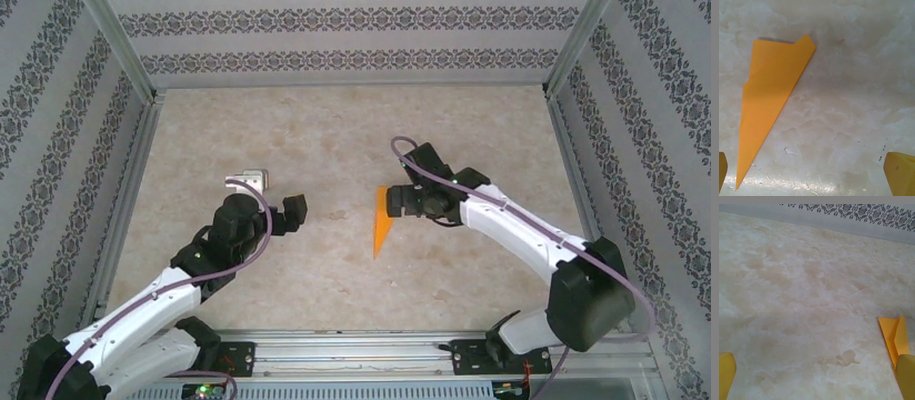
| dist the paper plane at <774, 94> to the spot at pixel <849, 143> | 11.2 centimeters |
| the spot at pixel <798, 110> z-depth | 20.3 centimeters |
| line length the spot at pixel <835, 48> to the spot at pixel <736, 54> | 13.0 centimeters |
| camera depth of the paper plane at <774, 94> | 19.4 centimeters |
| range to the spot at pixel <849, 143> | 20.3 centimeters |
